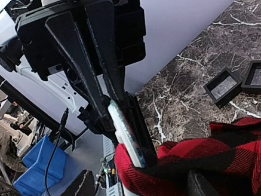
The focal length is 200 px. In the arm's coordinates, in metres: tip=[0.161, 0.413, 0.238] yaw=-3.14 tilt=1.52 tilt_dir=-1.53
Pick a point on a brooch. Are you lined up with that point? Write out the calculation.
Brooch: at (128, 135)
Where the gripper would land if lowered vertically: (141, 179)
Error right in the image ≈ 0.012 m (measured in the arm's xy plane; from this camera angle, the point appears left of the landing spot)
Error up in the image ≈ 0.007 m
Image right, in the arm's axes = (cos(yaw), sin(yaw)) = (cos(-3.14), sin(-3.14)) = (-1.000, -0.002)
Image up, in the arm's axes = (-sin(yaw), cos(yaw)) = (0.002, -1.000)
Move = error right × image right + error up × image up = 0.012 × (-1.000, -0.002) + 0.007 × (0.002, -1.000) = (-0.012, -0.007) m
New position = tip + move = (0.161, 0.413) + (-0.012, -0.007) = (0.149, 0.406) m
Length of the move = √((-0.012)² + (-0.007)²) = 0.014 m
Lined up (within 0.02 m)? 0.014 < 0.02, so yes
